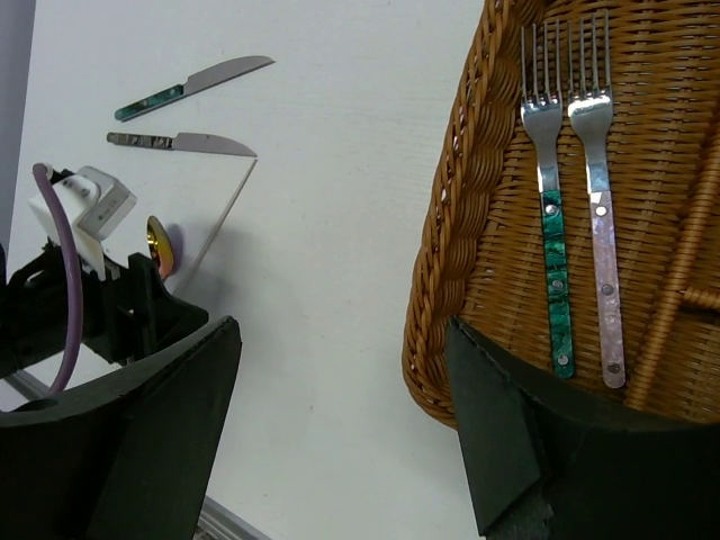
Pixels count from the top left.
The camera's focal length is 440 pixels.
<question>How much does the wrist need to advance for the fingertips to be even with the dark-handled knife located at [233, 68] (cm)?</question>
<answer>34.4</answer>
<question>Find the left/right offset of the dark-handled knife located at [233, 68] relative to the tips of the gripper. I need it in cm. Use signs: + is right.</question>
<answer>-11.9</answer>
